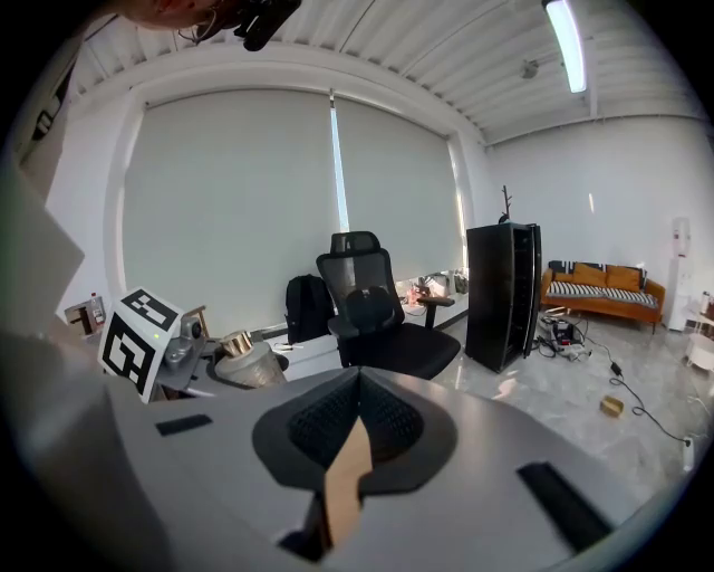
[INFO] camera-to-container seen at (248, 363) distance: 14.1 cm
